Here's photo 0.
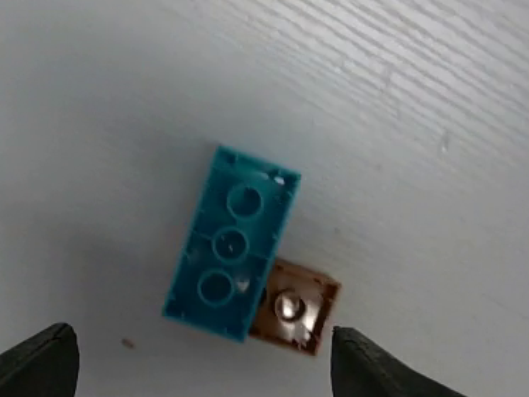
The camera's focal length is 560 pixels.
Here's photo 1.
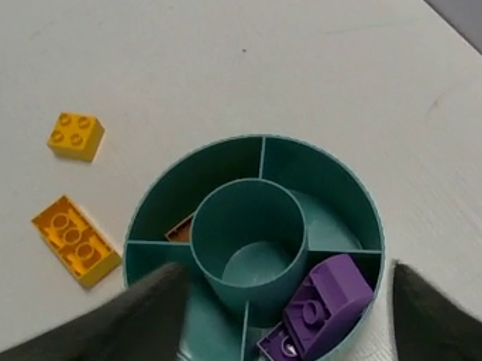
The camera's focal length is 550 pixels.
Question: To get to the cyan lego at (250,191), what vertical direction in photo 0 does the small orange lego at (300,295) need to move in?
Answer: up

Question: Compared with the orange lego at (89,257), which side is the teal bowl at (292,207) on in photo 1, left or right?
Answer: right

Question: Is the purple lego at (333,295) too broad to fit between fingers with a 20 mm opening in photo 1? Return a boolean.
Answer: true

